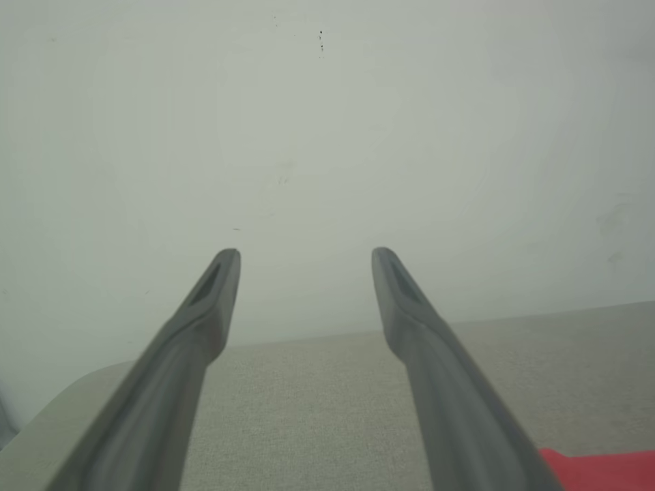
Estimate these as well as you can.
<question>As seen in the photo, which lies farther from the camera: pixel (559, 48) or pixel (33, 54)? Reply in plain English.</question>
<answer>It would be pixel (559, 48).</answer>
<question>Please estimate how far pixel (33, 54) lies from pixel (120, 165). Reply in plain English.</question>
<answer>About 23.9 cm.</answer>
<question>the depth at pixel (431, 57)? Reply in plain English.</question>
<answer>Depth: 62.0 cm.</answer>
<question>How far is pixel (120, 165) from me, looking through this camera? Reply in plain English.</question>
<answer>62.0 cm, roughly.</answer>
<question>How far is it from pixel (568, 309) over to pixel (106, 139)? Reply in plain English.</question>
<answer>Somewhere around 106.5 cm.</answer>
